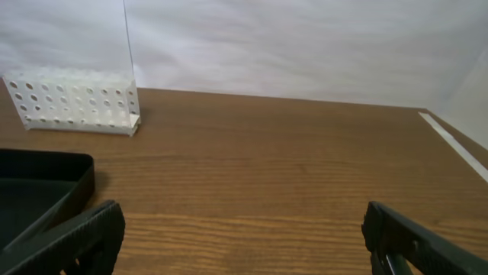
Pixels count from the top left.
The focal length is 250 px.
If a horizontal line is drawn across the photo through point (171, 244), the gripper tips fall above it.
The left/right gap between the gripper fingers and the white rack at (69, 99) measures 11 inches left.
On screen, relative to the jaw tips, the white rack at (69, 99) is higher.
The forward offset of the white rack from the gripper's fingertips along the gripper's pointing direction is 12 inches.
